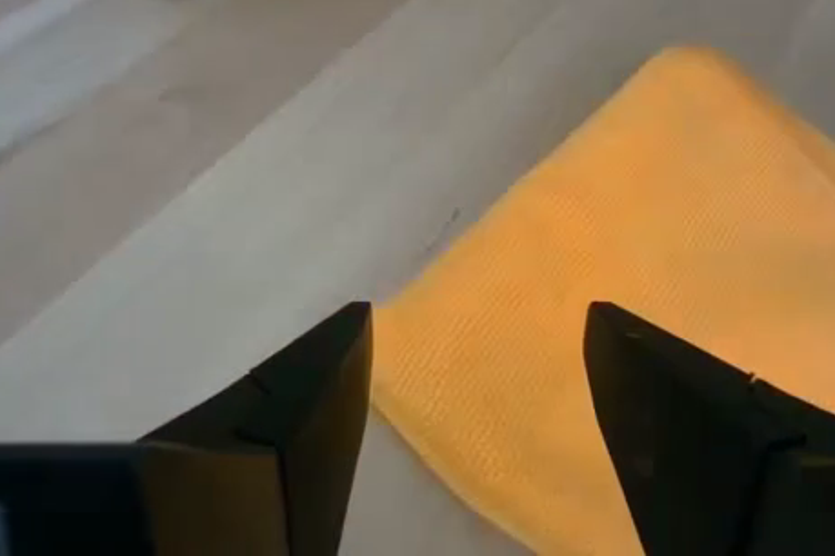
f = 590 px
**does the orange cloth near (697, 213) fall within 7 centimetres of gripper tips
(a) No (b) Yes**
a

